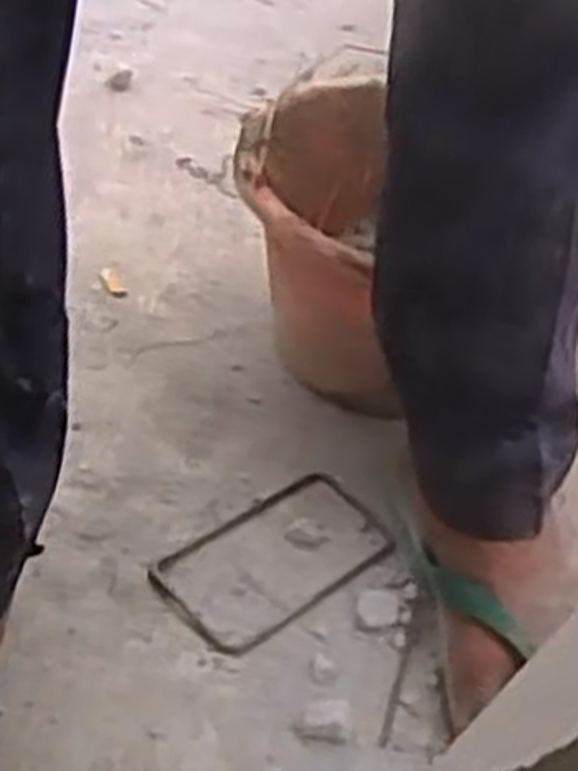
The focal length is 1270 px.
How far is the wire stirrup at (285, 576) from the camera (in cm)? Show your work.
Opposite edges: (181, 620), (360, 500)
True size ≈ 13.2 cm
Apparent size = √((360 - 181)² + (620 - 500)²) = 216 px
Distance = focal length × true size / apparent size = 1270 × 13.2 / 216 = 77.6 cm
